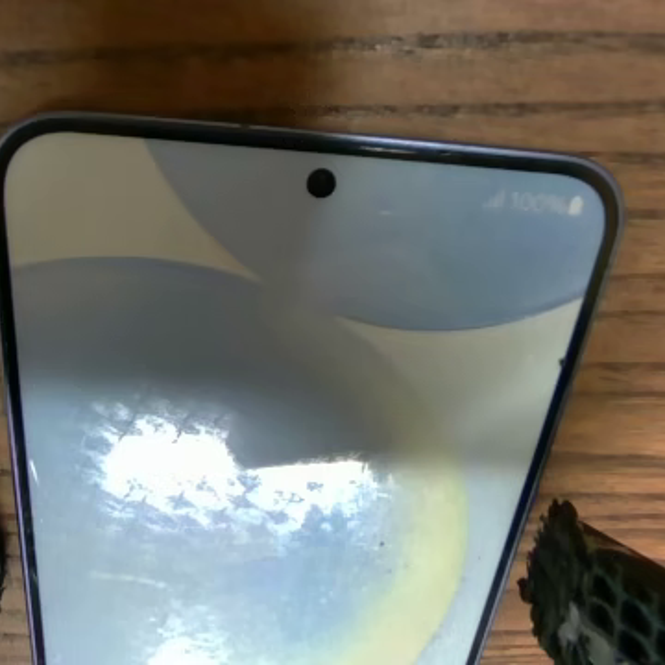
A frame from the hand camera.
Distance and direction, both horizontal and vertical, from the gripper's aim to the phone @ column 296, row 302? Roughly is fine. Tell me briefly.
That's 0 cm right and 4 cm up.
